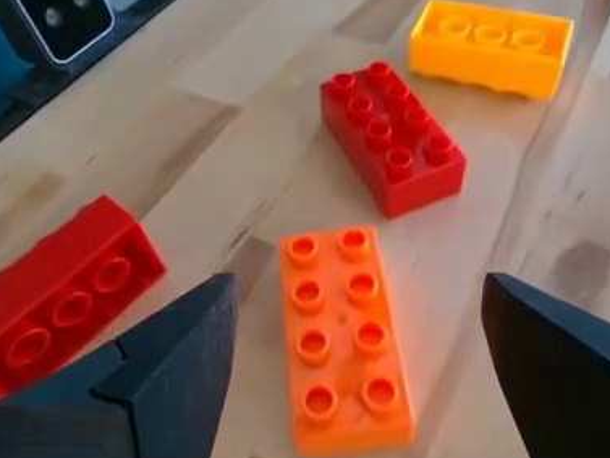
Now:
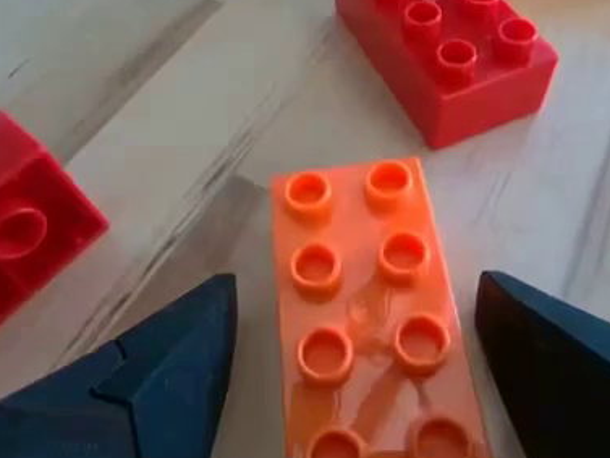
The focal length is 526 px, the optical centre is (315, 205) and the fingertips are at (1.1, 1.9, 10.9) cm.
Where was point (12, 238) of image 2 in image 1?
[108, 279]
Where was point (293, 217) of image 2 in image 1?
[293, 263]
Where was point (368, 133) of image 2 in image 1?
[344, 208]
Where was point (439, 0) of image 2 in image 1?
[390, 120]
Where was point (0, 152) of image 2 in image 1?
[108, 223]
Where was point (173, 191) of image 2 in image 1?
[209, 247]
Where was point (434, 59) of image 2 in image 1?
[385, 160]
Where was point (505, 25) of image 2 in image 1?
[432, 138]
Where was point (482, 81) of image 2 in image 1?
[416, 175]
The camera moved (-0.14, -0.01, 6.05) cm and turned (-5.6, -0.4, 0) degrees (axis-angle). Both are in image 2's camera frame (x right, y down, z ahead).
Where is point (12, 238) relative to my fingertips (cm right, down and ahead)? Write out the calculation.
Same point in image 1: (108, 279)
Lens distortion: small
With the camera's turn undone = (108, 279) rotated by (5.6, 0.4, 0) degrees = (114, 227)
Disparity in x = 114 − 12 = 102 px
Pixels from centre = 114 − 315 = -201 px
Depth = (focal length × move right − pixels from centre × move ahead) / disparity = (526 × (-0.14) − (-201) × 6.05) / 102 = (-73.64 − (-1216.05)) / 102 = 1142.41 / 102 = 11.2 cm
Right of the camera = (x − centre x) × depth / focal length = (12 − 315) × 11.2 / 526 = -6.5 cm
Down from the camera = (y − centre y) × depth / focal length = (238 − 205) × 11.2 / 526 = 0.7 cm
Offset = (right, down, depth) − fingertips = (-6.5, 0.7, 11.2) − (1.1, 1.9, 10.9) = (-7.6, -1.2, 0.3) cm
If I closed now, would that point be between the fingertips? no
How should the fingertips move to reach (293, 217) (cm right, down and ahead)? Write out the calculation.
Same point in image 1: (293, 263)
Lens distortion: small
With the camera's turn undone = (293, 263) rotated by (5.6, 0.4, 0) degrees = (297, 211)
Disparity in y = 211 − 217 = -6 px, too small to triangulate
Depth ≈ 10.4 cm
Right of the camera = (x − centre x) × depth / focal length = (293 − 315) × 10.4 / 526 = -0.4 cm
Down from the camera = (y − centre y) × depth / focal length = (217 − 205) × 10.4 / 526 = 0.2 cm
Offset = (right, down, depth) − fingertips = (-0.4, 0.2, 10.4) − (1.1, 1.9, 10.9) = (-1.5, -1.7, -0.5) cm
If I closed now, would that point be between the fingertips? maybe
